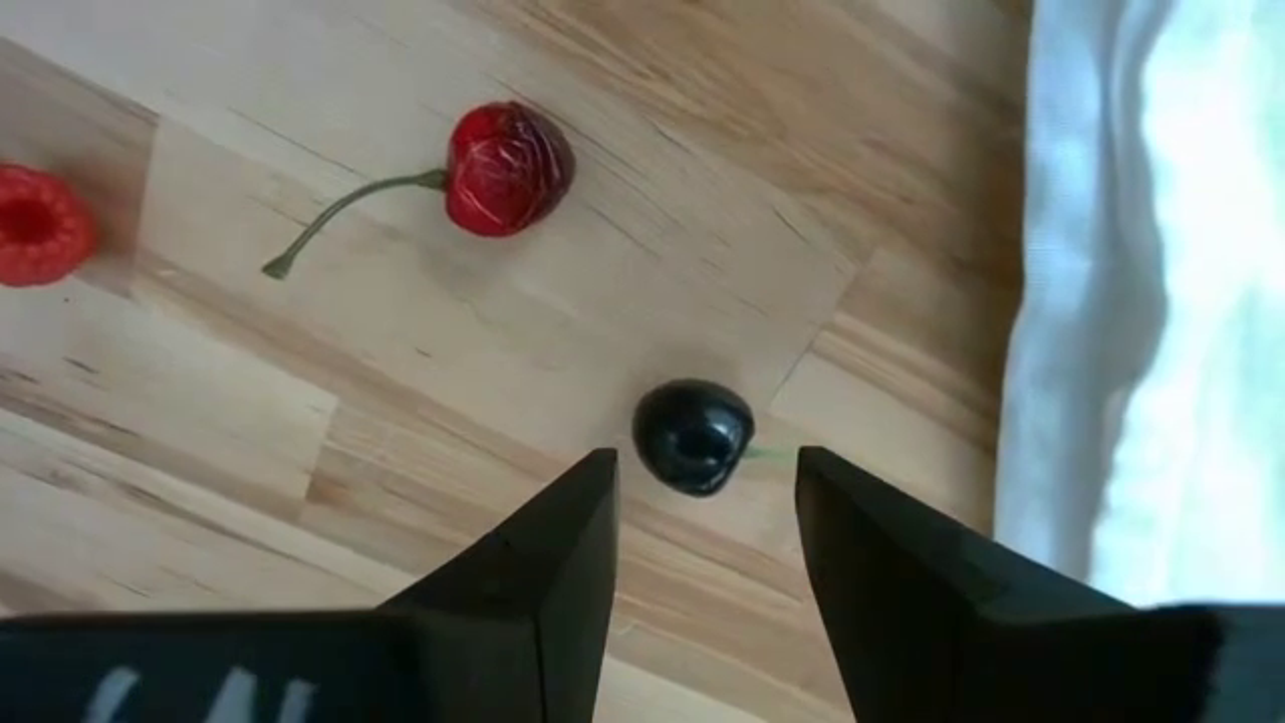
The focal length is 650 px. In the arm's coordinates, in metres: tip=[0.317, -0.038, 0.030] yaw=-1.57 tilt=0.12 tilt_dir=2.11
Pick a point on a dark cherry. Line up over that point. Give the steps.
Dark cherry: at (693, 420)
Where the gripper would land: (721, 412)
Offset right in the image ≈ -0.005 m
Offset up in the image ≈ -0.002 m
Image right, in the arm's axes = (cos(yaw), sin(yaw)) = (cos(-1.57), sin(-1.57)) = (0.001, -1.000)
Image up, in the arm's axes = (-sin(yaw), cos(yaw)) = (1.000, 0.001)
Move = offset right · image right + offset up · image up = -0.005 · (0.001, -1.000) + (-0.002) · (1.000, 0.001) = (-0.002, 0.005) m
Target = tip + move = (0.317, -0.038) + (-0.002, 0.005) = (0.315, -0.033) m
Length of the move = √((-0.002)² + 0.005²) = 0.005 m
Lined up before moving (within 0.02 m)? 0.005 < 0.02, so yes
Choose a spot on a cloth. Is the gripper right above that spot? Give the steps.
Cloth: at (1139, 493)
Where the gripper would land: (721, 412)
Offset right in the image ≈ 0.087 m
Offset up in the image ≈ -0.017 m
Image right, in the arm's axes = (cos(yaw), sin(yaw)) = (cos(-1.57), sin(-1.57)) = (0.001, -1.000)
Image up, in the arm's axes = (-sin(yaw), cos(yaw)) = (1.000, 0.001)
Move = offset right · image right + offset up · image up = 0.087 · (0.001, -1.000) + (-0.017) · (1.000, 0.001) = (-0.017, -0.087) m
Target = tip + move = (0.317, -0.038) + (-0.017, -0.087) = (0.300, -0.125) m
Length of the move = √((-0.017)² + (-0.087)²) = 0.089 m
Lined up (within 0.02 m)? 0.089 ≥ 0.02, so no
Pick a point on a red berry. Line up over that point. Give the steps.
Red berry: at (47, 223)
Where the gripper would land: (721, 412)
Offset right in the image ≈ -0.128 m
Offset up in the image ≈ 0.035 m
Image right, in the arm's axes = (cos(yaw), sin(yaw)) = (cos(-1.57), sin(-1.57)) = (0.001, -1.000)
Image up, in the arm's axes = (-sin(yaw), cos(yaw)) = (1.000, 0.001)
Move = offset right · image right + offset up · image up = -0.128 · (0.001, -1.000) + 0.035 · (1.000, 0.001) = (0.035, 0.128) m
Target = tip + move = (0.317, -0.038) + (0.035, 0.128) = (0.352, 0.090) m
Length of the move = √(0.035² + 0.128²) = 0.133 m
Lined up before moving (within 0.02 m)? 0.133 ≥ 0.02, so no
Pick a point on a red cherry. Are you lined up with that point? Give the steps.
Red cherry: at (506, 177)
Where the gripper would land: (721, 412)
Offset right in the image ≈ -0.038 m
Offset up in the image ≈ 0.045 m
Image right, in the arm's axes = (cos(yaw), sin(yaw)) = (cos(-1.57), sin(-1.57)) = (0.001, -1.000)
Image up, in the arm's axes = (-sin(yaw), cos(yaw)) = (1.000, 0.001)
Move = offset right · image right + offset up · image up = -0.038 · (0.001, -1.000) + 0.045 · (1.000, 0.001) = (0.045, 0.038) m
Target = tip + move = (0.317, -0.038) + (0.045, 0.038) = (0.362, 0.000) m
Length of the move = √(0.045² + 0.038²) = 0.059 m
Lined up (within 0.02 m)? 0.059 ≥ 0.02, so no
